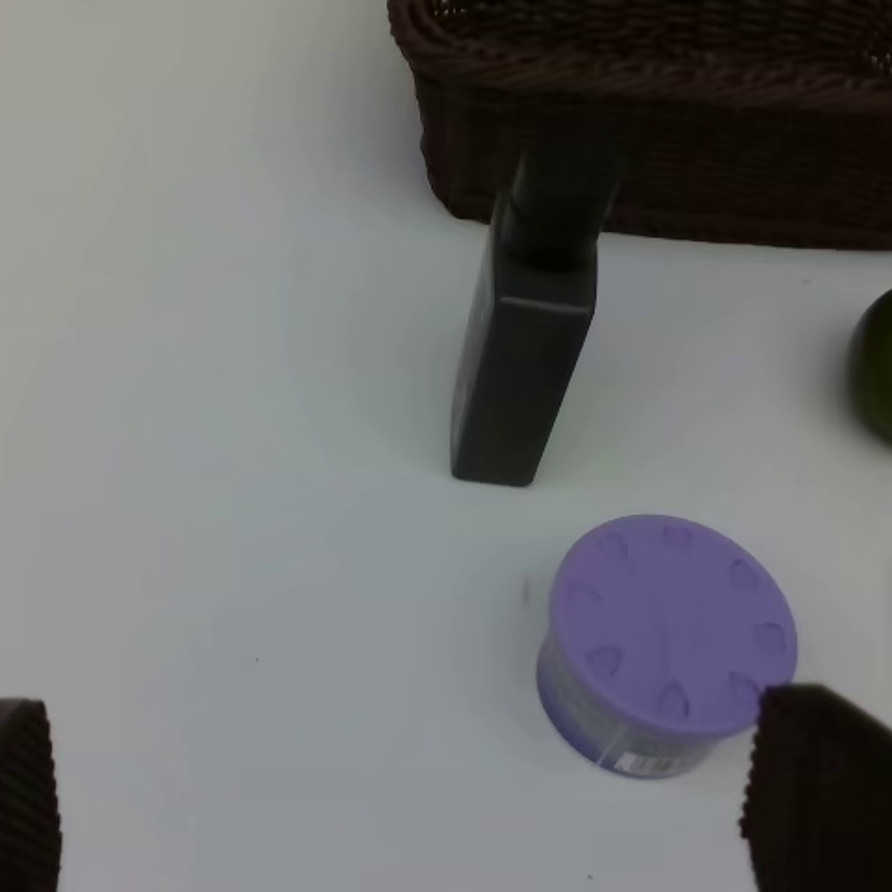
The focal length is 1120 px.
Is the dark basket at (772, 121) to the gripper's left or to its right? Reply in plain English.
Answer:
Measured against the claw, the dark basket lies right.
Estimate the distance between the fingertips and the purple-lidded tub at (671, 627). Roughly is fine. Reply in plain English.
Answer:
The purple-lidded tub sits 0.24 meters from the gripper's fingertips.
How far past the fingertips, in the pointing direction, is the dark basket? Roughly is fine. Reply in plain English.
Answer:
Along the gripper's pointing direction, the dark basket lies ahead of the fingertips by 0.37 meters.
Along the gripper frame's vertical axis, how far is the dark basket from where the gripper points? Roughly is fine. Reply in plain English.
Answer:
The up/down offset of the dark basket from the tool axis, in the gripper frame, is 0.02 meters up.
